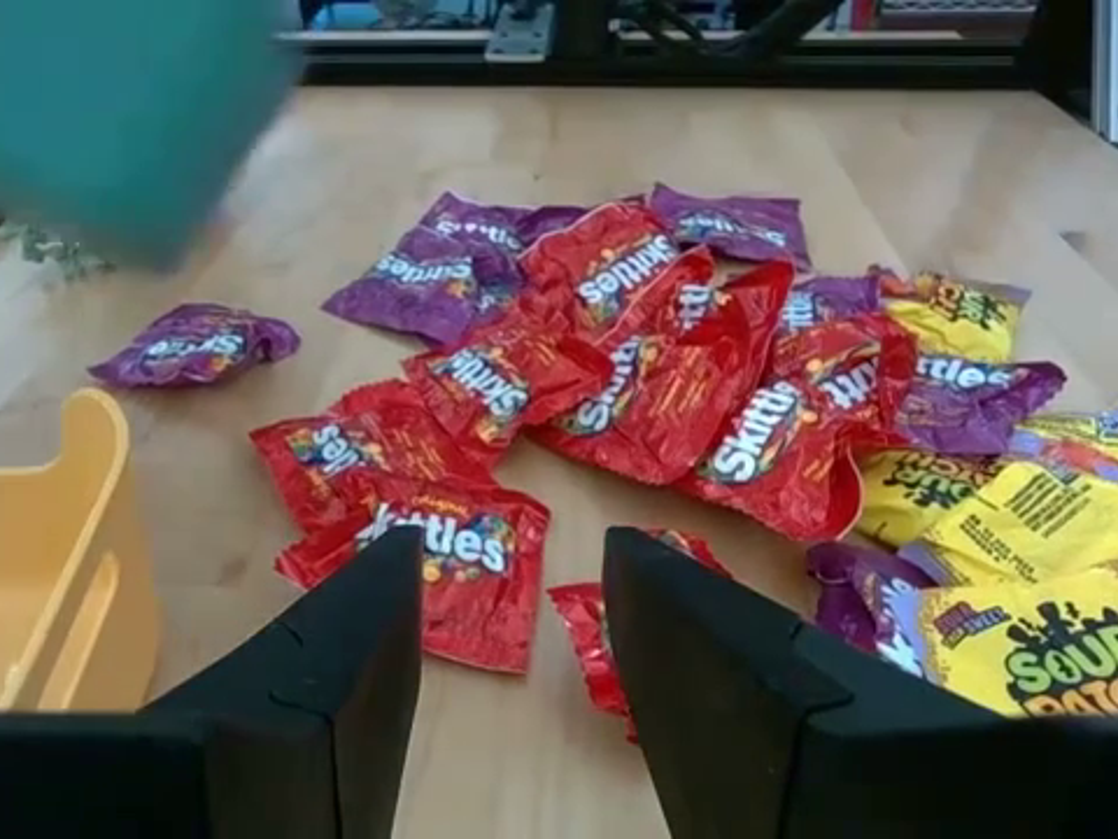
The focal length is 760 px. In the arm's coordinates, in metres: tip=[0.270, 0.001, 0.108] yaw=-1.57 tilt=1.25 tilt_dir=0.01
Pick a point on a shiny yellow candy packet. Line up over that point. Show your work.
Shiny yellow candy packet: pixel (1070, 644)
Spot straight below the gripper: below the picture
Gap right in the picture ≈ 0.149 m
Gap up in the picture ≈ 0.045 m
Picture right, in the arm's axes = (cos(yaw), sin(yaw)) = (cos(-1.57), sin(-1.57)) = (0.001, -1.000)
Picture up, in the arm's axes = (-sin(yaw), cos(yaw)) = (1.000, 0.001)
Move = gap right × picture right + gap up × picture up = 0.149 × (0.001, -1.000) + 0.045 × (1.000, 0.001) = (0.045, -0.149) m
Goal = tip + move = (0.270, 0.001) + (0.045, -0.149) = (0.315, -0.148) m
Length of the move = √(0.045² + (-0.149)²) = 0.156 m
Lined up already (within 0.02 m)? 0.156 ≥ 0.02, so no
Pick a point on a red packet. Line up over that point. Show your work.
Red packet: pixel (522, 374)
Spot straight below the gripper: below the picture
Gap right in the picture ≈ 0.013 m
Gap up in the picture ≈ 0.177 m
Picture right, in the arm's axes = (cos(yaw), sin(yaw)) = (cos(-1.57), sin(-1.57)) = (0.001, -1.000)
Picture up, in the arm's axes = (-sin(yaw), cos(yaw)) = (1.000, 0.001)
Move = gap right × picture right + gap up × picture up = 0.013 × (0.001, -1.000) + 0.177 × (1.000, 0.001) = (0.177, -0.013) m
Goal = tip + move = (0.270, 0.001) + (0.177, -0.013) = (0.447, -0.012) m
Length of the move = √(0.177² + (-0.013)²) = 0.177 m
Lined up already (within 0.02 m)? 0.177 ≥ 0.02, so no
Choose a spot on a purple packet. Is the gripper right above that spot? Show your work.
Purple packet: pixel (206, 341)
Spot straight below the gripper: below the picture
Gap right in the picture ≈ -0.125 m
Gap up in the picture ≈ 0.213 m
Picture right, in the arm's axes = (cos(yaw), sin(yaw)) = (cos(-1.57), sin(-1.57)) = (0.001, -1.000)
Picture up, in the arm's axes = (-sin(yaw), cos(yaw)) = (1.000, 0.001)
Move = gap right × picture right + gap up × picture up = -0.125 × (0.001, -1.000) + 0.213 × (1.000, 0.001) = (0.213, 0.125) m
Goal = tip + move = (0.270, 0.001) + (0.213, 0.125) = (0.483, 0.126) m
Length of the move = √(0.213² + 0.125²) = 0.247 m
Lined up (within 0.02 m)? 0.247 ≥ 0.02, so no
